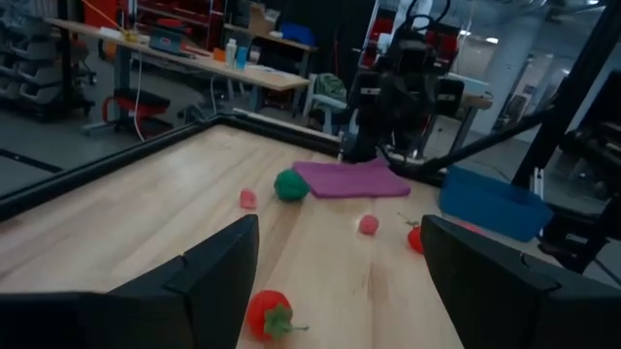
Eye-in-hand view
how far is the red strawberry at <270, 313> off the gripper centerline, left or right in inches? Leave out the unit. Positive means right.
-1.8
Advance the TCP 2 in along its approach direction: would it remain short of the red strawberry at <270, 313>?
Yes
in gripper-cam coordinates, is the red strawberry at <270, 313> an up move or a down move?
down
